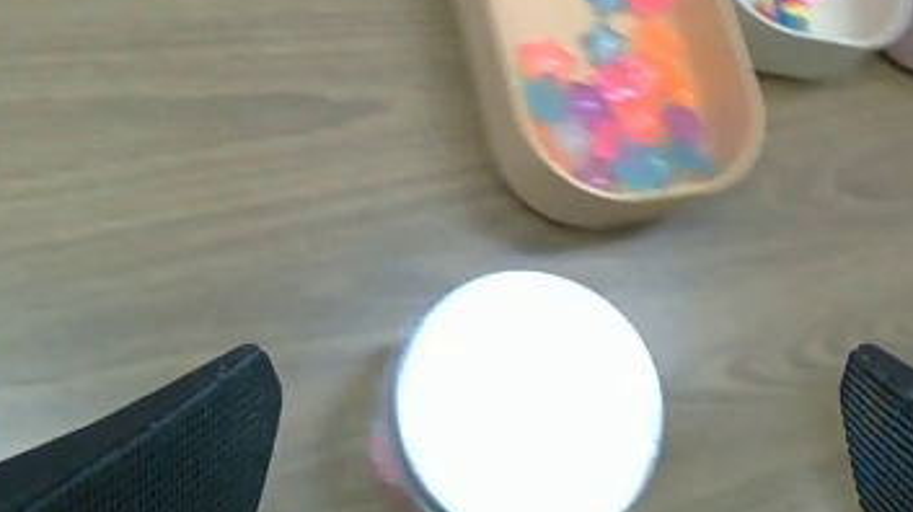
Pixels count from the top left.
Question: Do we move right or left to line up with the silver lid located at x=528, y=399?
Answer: left

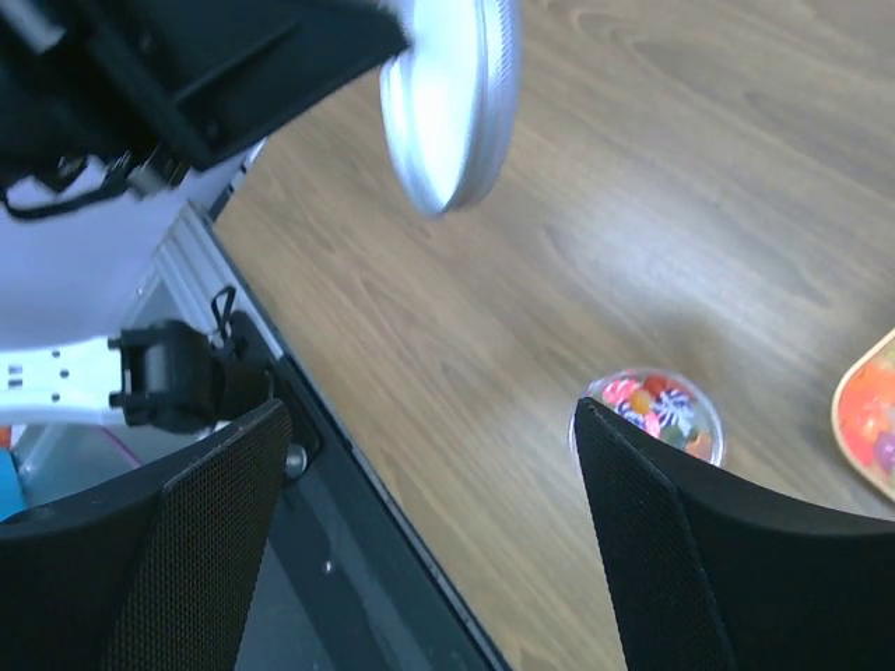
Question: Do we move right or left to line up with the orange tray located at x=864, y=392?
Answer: right

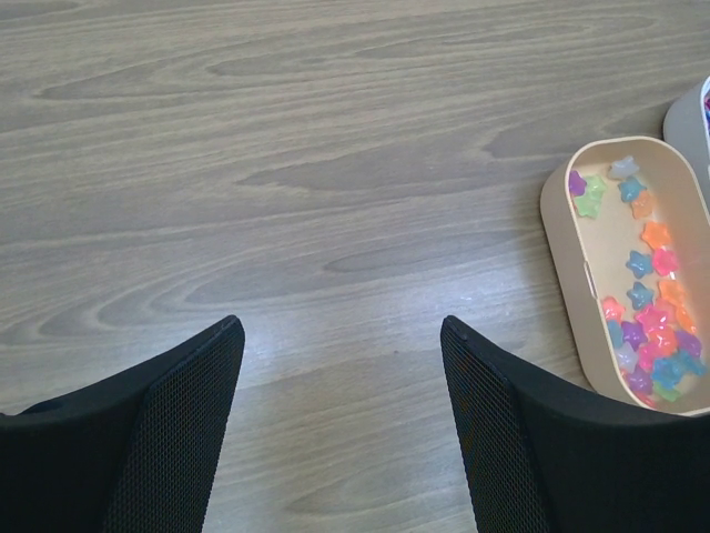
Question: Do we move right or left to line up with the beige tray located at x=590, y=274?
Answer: right

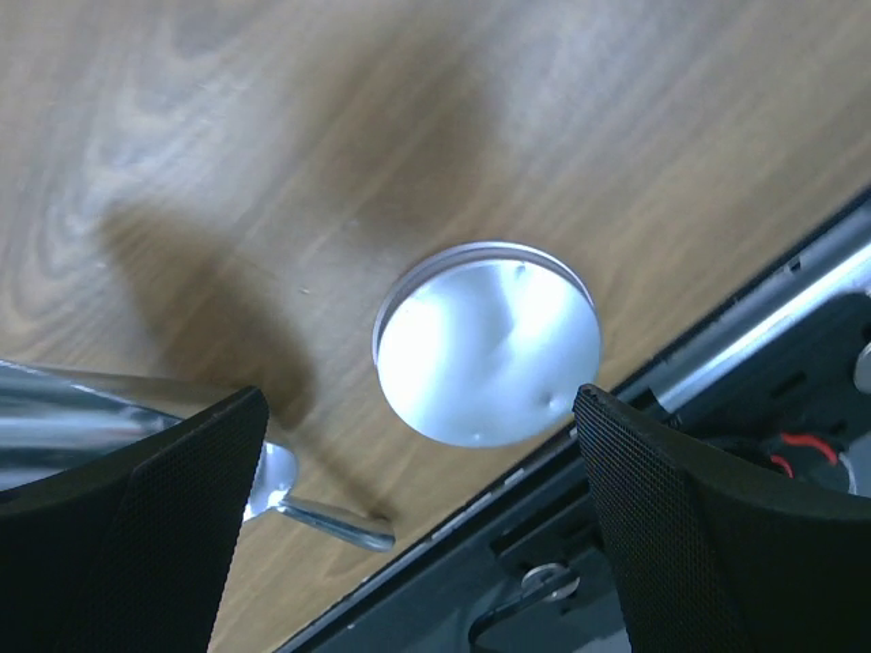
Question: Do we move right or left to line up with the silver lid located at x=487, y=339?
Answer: right

